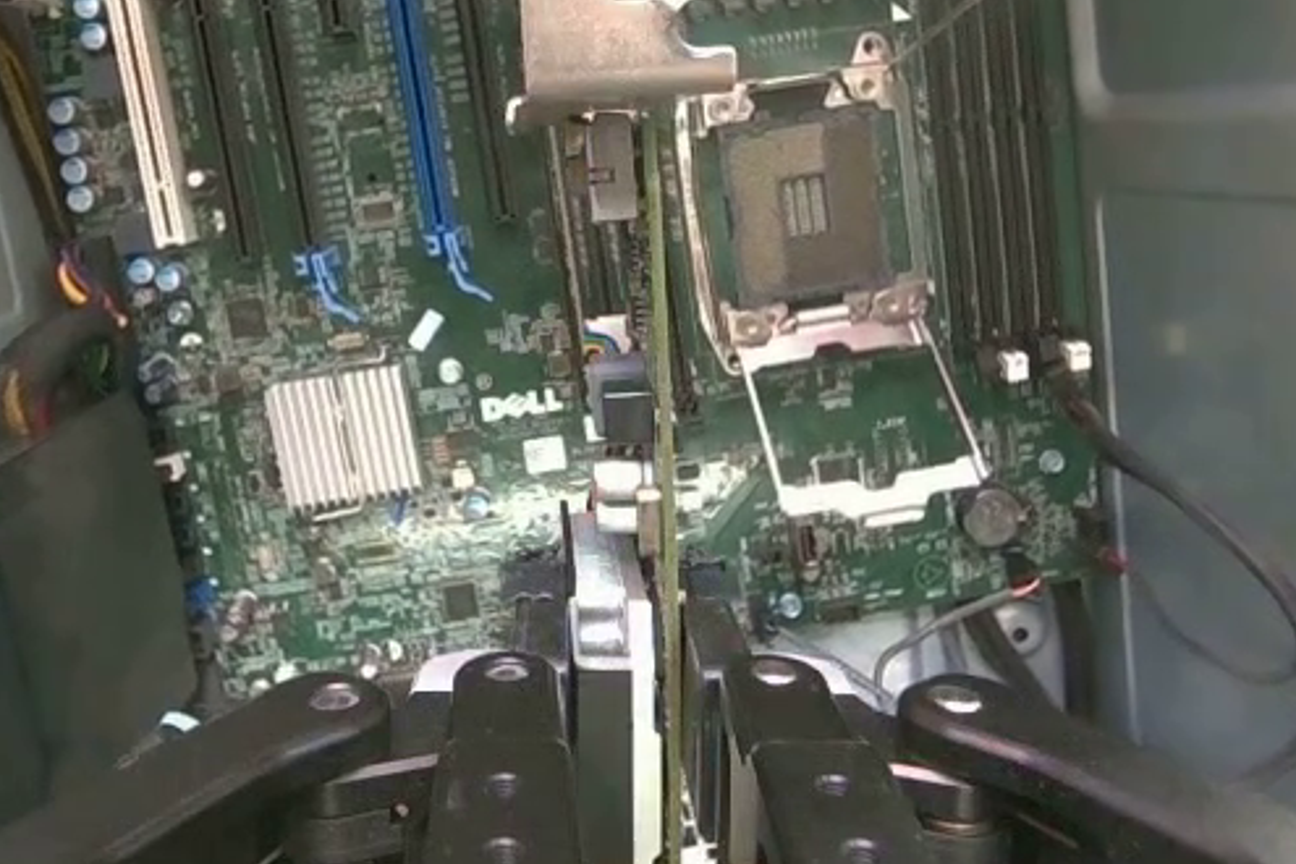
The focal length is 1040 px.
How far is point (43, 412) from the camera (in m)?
0.267
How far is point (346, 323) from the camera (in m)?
0.331
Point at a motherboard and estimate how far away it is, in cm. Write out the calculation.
Location: (362, 51)
Edge pixels: (117, 247), (1070, 128)
Span in pixels = sqrt((1070 - 117)^2 + (247 - 128)^2) = 960 px
Real span: about 30.7 cm
Depth = focal length * real span / span in pixels = 1040 * 30.7 / 960 = 33.3 cm
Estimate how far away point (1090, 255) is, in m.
0.335
